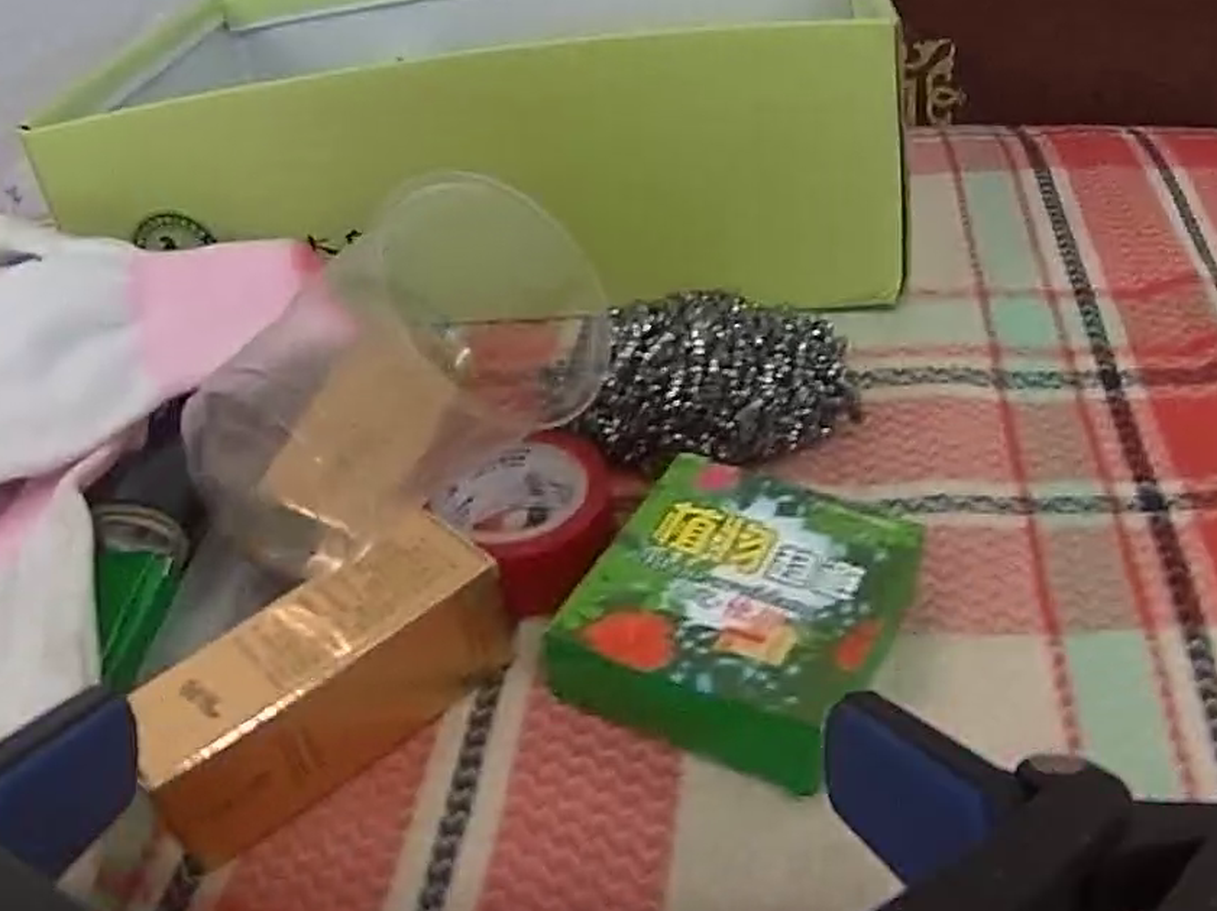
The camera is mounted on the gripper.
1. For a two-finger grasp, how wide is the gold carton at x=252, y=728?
~3.8 centimetres
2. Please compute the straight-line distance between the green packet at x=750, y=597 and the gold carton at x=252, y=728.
~9.9 centimetres
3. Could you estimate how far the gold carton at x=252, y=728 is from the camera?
~18.9 centimetres
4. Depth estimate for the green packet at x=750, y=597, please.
~20.5 centimetres
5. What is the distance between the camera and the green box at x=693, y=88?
~27.2 centimetres
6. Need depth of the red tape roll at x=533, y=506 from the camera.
~24.1 centimetres
